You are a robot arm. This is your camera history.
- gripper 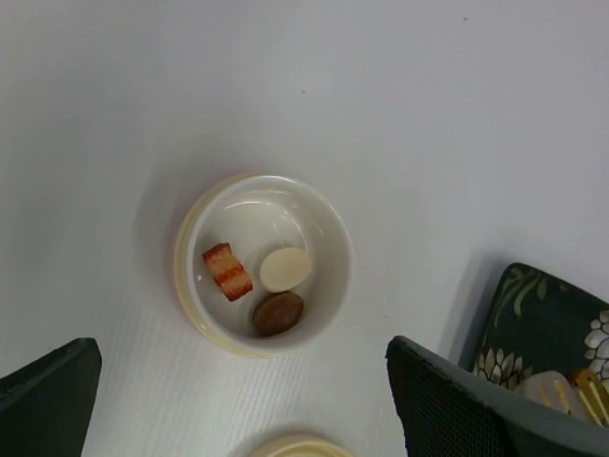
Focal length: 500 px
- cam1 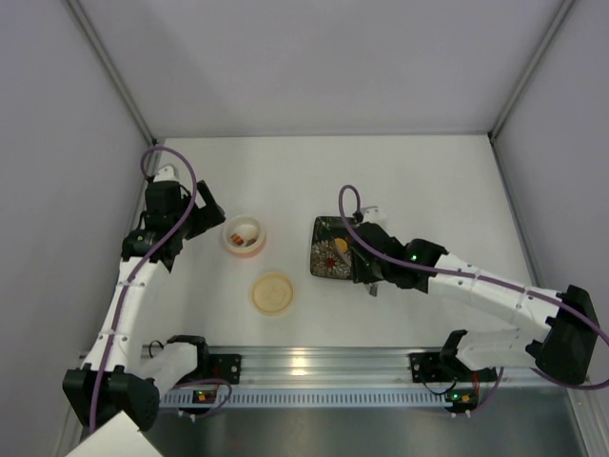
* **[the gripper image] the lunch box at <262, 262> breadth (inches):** 4.5
